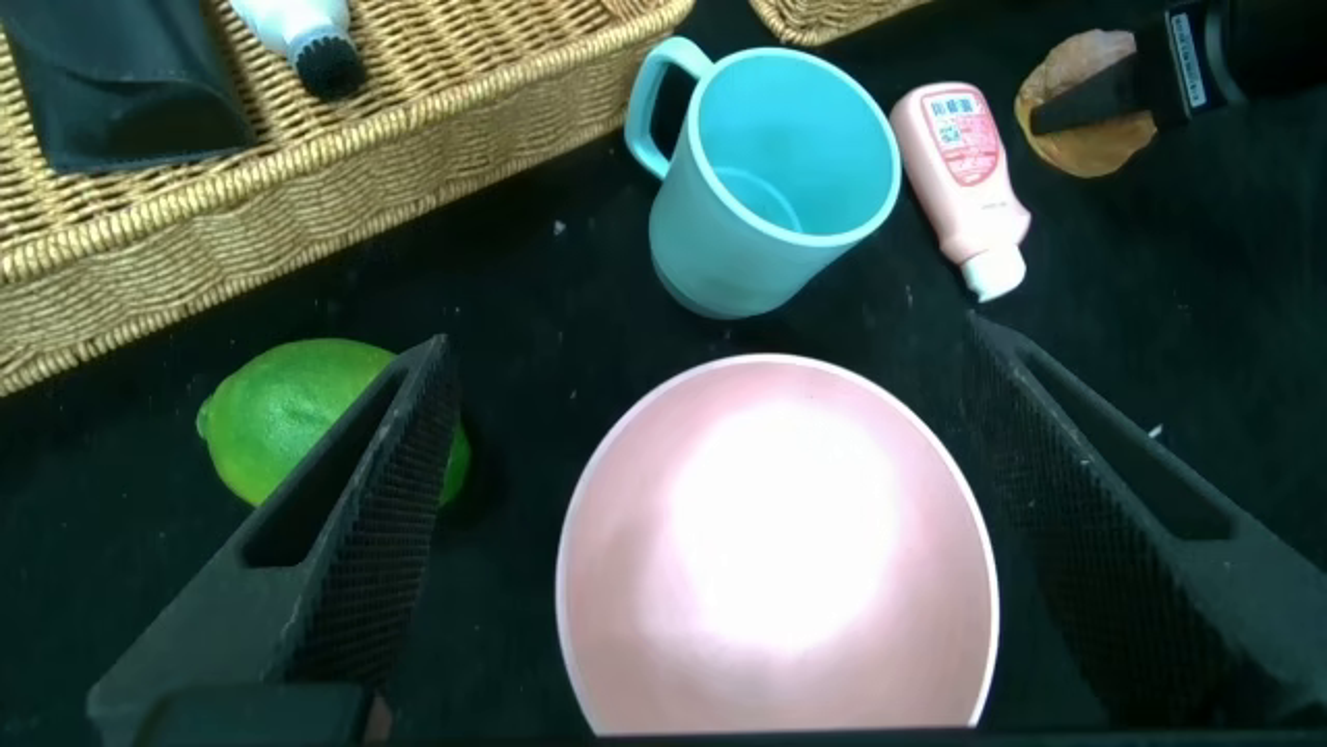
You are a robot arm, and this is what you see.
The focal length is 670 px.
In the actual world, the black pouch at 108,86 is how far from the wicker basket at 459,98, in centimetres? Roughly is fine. 12
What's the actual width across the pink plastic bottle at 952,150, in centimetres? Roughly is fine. 5
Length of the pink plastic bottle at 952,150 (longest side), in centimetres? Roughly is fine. 12
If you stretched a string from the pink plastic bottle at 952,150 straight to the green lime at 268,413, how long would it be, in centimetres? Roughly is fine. 33
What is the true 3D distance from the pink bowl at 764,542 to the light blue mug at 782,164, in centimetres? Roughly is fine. 16
